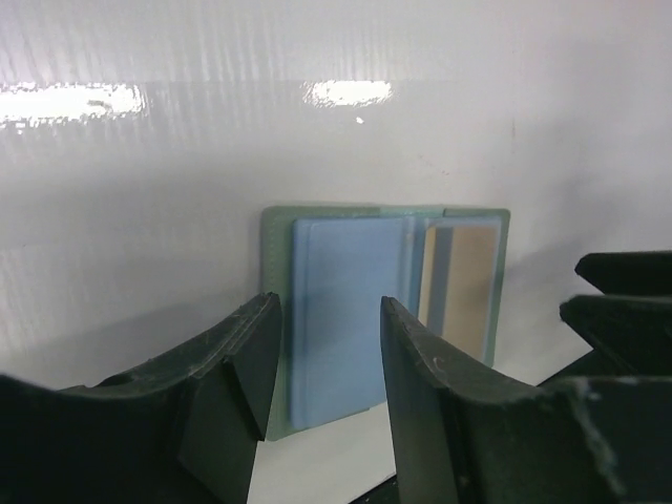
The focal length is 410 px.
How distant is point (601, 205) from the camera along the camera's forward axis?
1.032ft

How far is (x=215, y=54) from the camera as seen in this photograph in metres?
0.150

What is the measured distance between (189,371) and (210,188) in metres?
0.095

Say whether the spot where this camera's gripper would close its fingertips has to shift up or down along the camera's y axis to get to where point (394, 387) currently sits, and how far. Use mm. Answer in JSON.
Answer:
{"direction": "down", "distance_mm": 20}

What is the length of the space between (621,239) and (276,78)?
326 mm

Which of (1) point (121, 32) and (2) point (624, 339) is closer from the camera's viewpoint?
(1) point (121, 32)

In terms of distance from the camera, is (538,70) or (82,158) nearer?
(82,158)

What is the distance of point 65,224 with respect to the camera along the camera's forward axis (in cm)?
13.5

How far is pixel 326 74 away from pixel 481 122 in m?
0.102

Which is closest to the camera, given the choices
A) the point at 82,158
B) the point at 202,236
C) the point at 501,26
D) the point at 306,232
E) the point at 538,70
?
the point at 82,158

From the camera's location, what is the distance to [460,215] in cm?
23.0

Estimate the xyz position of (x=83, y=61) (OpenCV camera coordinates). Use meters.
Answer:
(-0.081, -0.062, 0.130)

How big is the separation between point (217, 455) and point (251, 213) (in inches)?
4.00

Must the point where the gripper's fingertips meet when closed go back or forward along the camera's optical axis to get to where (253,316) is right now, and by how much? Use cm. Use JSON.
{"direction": "back", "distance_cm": 3.3}

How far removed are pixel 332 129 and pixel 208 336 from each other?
0.114 m

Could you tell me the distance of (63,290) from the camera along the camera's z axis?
137mm

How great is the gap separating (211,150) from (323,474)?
0.169m

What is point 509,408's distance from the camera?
0.041 metres

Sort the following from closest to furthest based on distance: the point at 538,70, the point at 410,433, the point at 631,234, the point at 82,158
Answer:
the point at 410,433
the point at 82,158
the point at 538,70
the point at 631,234

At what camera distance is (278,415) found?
186 mm

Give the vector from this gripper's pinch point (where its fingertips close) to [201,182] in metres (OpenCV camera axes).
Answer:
(-0.047, -0.044, 0.005)

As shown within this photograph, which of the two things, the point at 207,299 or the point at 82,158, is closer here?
the point at 82,158

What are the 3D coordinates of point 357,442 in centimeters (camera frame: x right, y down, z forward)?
(1.1, 10.2, 22.1)

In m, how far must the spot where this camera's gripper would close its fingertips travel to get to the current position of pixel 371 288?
0.054

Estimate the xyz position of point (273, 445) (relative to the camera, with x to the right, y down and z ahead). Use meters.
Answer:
(-0.030, 0.090, 0.193)

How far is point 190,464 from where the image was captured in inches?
2.74

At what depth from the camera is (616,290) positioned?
230 millimetres
